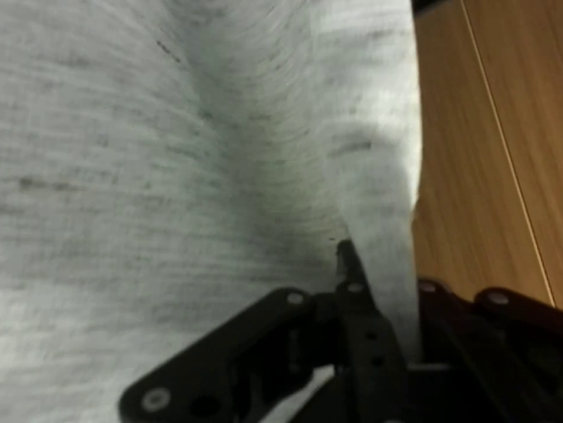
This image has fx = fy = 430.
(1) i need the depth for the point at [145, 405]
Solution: Roughly 8.3 centimetres.
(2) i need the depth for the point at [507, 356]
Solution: Roughly 9.0 centimetres.
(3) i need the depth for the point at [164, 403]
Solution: Roughly 8.4 centimetres.
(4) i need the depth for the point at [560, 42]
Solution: Roughly 84.5 centimetres.
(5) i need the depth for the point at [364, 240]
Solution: Roughly 14.3 centimetres.
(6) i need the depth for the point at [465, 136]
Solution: Roughly 100.7 centimetres.
